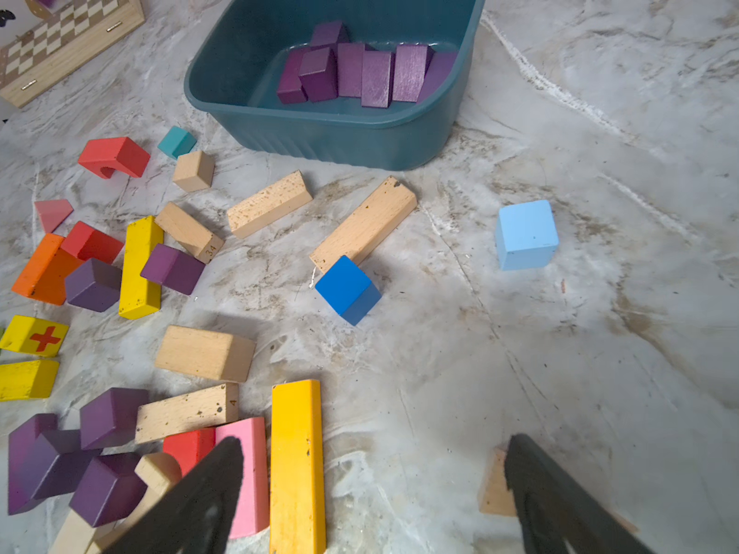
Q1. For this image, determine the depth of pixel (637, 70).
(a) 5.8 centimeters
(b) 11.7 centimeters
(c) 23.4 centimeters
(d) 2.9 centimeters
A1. c

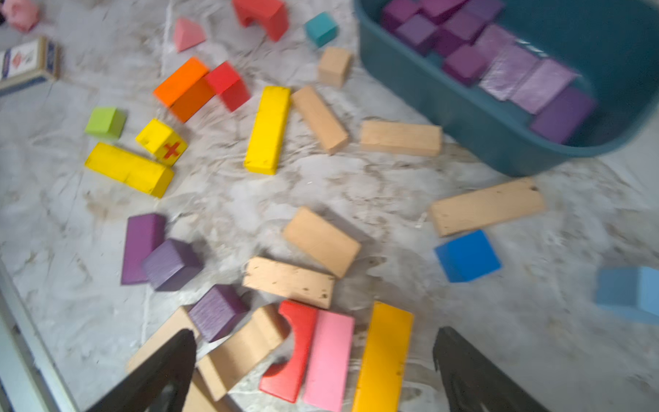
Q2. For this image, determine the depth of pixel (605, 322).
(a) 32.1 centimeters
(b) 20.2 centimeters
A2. b

